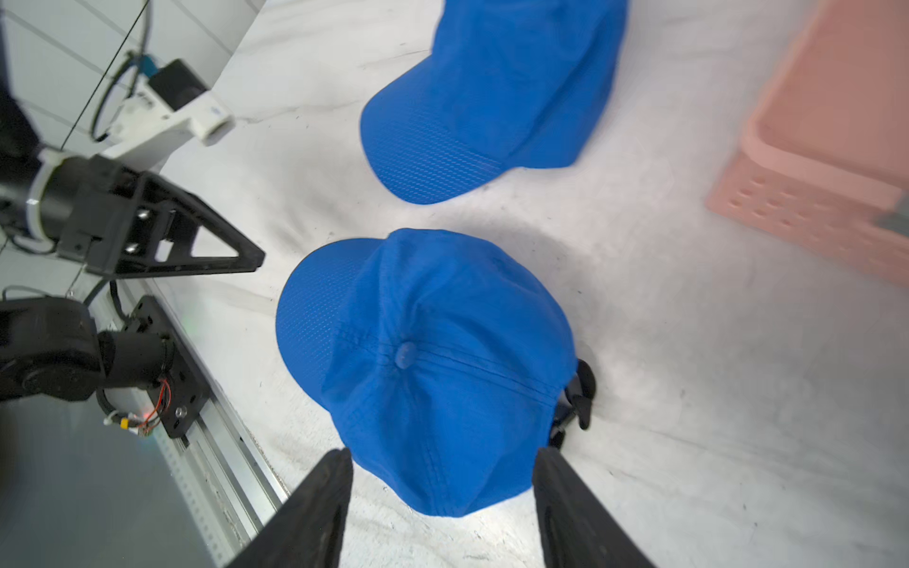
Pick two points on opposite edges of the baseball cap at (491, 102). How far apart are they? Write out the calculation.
Real size ~ 23.5 cm
Edge pixels: (368, 102), (606, 102)
Size in pixels = 606 - 368 = 238 px
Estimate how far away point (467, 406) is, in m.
0.186
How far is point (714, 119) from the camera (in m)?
0.245
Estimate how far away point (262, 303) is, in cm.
38.0
